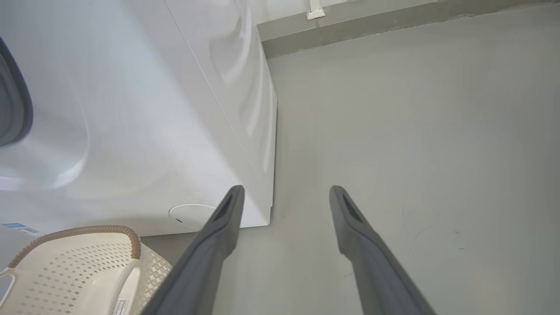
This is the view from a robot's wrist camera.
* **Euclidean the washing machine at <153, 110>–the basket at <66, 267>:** 43.9 cm.
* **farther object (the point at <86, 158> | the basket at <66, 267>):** The basket at <66, 267>.
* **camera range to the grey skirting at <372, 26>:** 78.5 cm.
